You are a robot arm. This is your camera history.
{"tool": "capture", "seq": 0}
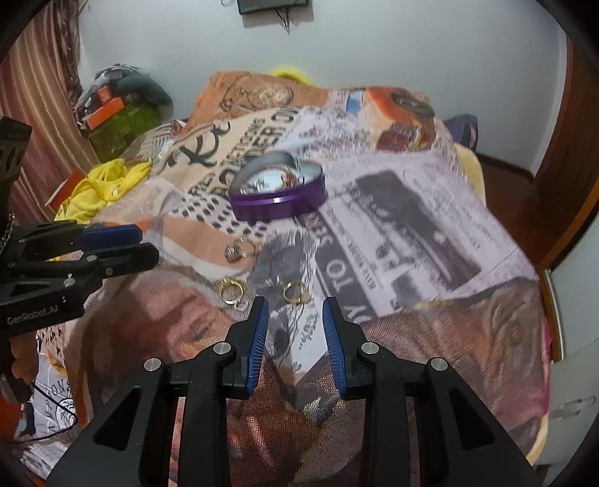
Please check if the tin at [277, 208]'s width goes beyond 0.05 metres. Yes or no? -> Yes.
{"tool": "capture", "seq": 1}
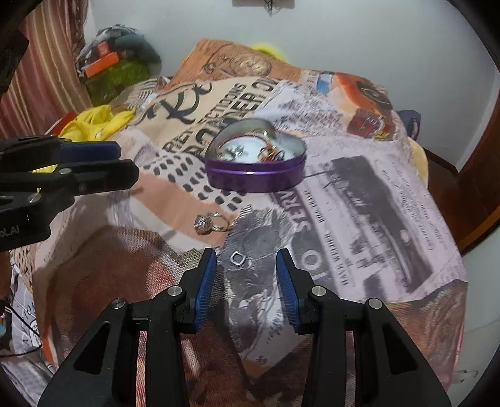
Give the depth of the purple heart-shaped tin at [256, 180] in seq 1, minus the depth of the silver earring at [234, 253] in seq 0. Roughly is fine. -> -0.03 metres.
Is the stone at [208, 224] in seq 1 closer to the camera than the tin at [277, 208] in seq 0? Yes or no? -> Yes.
